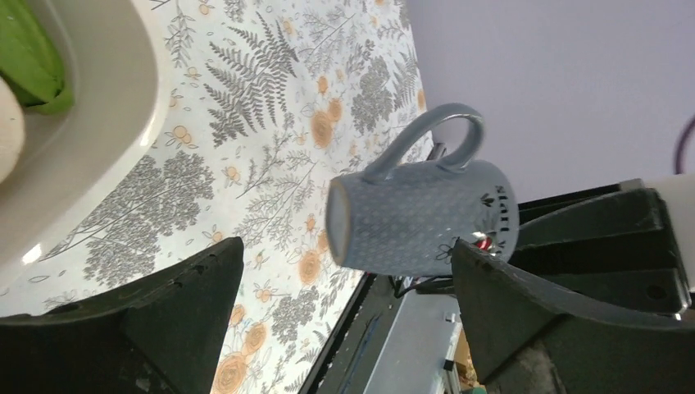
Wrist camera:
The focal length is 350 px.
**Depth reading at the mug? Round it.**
0.17m

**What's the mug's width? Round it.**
0.10m

